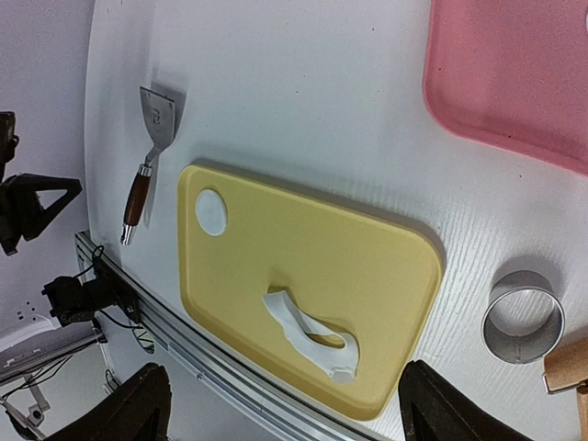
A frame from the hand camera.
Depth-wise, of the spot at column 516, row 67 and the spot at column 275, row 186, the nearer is the spot at column 516, row 67.
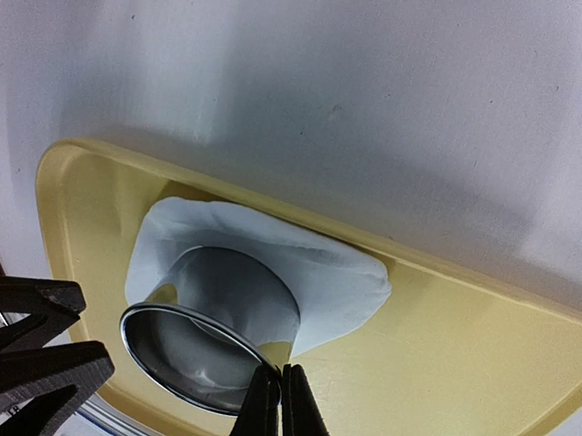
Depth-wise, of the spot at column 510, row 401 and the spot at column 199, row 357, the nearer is the spot at column 199, row 357.
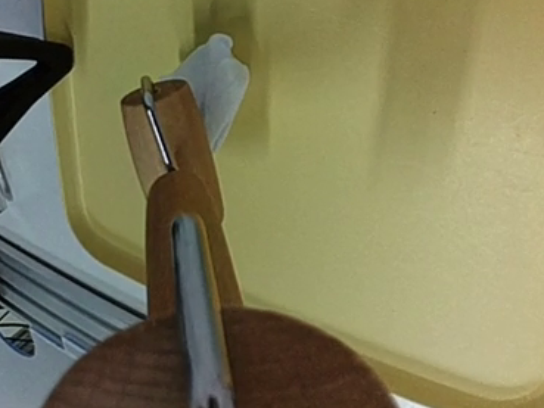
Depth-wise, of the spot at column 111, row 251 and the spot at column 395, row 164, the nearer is the spot at column 395, row 164.
